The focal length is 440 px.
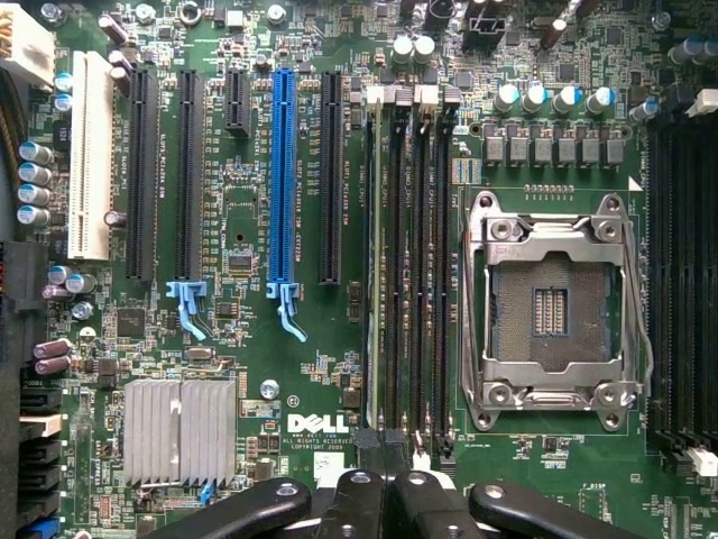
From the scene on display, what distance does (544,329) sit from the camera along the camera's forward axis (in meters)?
0.19

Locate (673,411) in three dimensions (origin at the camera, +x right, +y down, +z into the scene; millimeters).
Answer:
(138, 60, 190)

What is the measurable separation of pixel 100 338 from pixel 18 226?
62mm

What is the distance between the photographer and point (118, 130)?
0.19 meters

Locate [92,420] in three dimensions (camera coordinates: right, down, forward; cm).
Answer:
(-11.7, 6.4, 19.2)

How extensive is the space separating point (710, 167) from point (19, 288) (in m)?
0.30

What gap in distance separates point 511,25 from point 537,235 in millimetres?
96

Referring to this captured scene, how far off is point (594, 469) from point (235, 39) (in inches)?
9.76

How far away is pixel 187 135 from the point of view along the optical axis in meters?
0.19

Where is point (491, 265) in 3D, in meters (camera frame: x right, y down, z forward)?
(0.057, -0.004, 0.187)

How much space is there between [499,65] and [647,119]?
2.74 inches

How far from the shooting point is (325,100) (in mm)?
189

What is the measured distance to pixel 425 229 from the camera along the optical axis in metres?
0.19

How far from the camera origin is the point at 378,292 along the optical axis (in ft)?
0.62

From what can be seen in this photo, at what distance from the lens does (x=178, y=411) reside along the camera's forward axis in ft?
0.61

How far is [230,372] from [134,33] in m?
0.16

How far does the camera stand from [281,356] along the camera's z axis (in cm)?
19.3

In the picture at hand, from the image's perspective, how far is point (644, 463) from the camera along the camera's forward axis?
192mm
